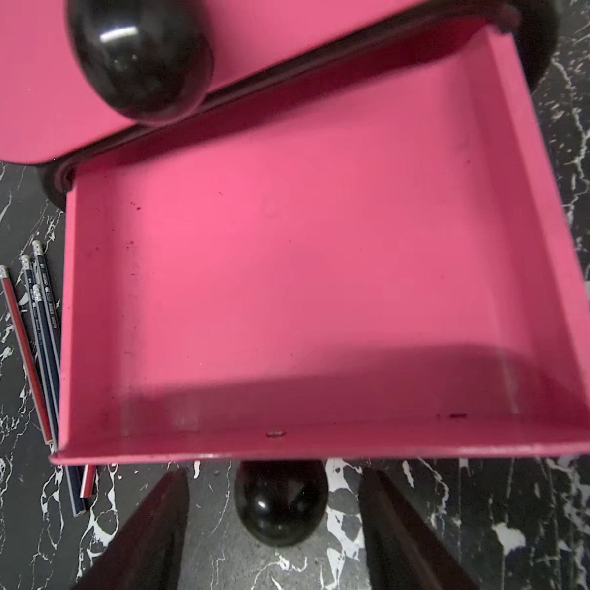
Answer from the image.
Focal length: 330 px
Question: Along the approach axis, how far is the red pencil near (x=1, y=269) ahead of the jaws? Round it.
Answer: The red pencil near (x=1, y=269): 24cm.

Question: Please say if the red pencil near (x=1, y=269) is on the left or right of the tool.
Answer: Left, as far as I can tell.

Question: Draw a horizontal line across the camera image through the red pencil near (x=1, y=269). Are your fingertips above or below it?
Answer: The fingertips appear below the red pencil near (x=1, y=269) in the camera image.

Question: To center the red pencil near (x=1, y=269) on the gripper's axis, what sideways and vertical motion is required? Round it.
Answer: Move the gripper 28cm to the left and 3cm down.

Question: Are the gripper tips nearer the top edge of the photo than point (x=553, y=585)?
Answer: Yes.

